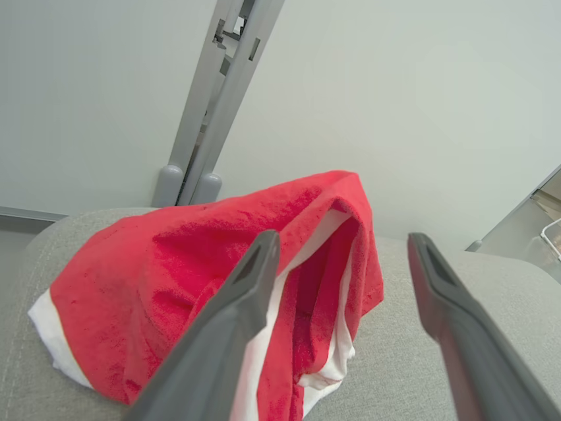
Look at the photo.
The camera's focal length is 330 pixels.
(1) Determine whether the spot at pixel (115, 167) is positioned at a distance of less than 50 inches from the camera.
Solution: Yes.
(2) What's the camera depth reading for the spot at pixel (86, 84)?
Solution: 19.7 inches.
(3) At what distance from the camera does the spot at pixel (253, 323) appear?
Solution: 3.4 inches.
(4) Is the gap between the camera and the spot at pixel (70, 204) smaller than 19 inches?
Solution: No.
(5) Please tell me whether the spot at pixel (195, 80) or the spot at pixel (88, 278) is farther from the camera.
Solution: The spot at pixel (195, 80).
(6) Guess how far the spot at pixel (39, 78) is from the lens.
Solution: 19.1 inches.
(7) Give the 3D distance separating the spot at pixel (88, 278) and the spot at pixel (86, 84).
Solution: 15.3 inches.
